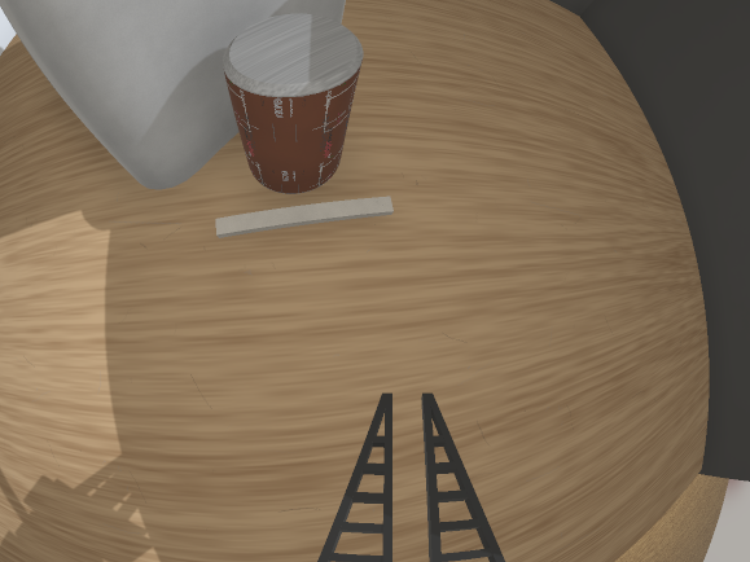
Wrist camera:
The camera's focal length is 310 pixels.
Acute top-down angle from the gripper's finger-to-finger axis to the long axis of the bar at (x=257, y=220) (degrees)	13 degrees
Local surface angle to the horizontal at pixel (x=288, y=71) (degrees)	0 degrees
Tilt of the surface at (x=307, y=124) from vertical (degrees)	0 degrees
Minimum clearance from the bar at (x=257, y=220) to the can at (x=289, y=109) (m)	0.011 m
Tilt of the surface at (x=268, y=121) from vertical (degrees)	0 degrees
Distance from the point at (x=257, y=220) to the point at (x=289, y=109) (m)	0.096 m
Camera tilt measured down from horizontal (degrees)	74 degrees
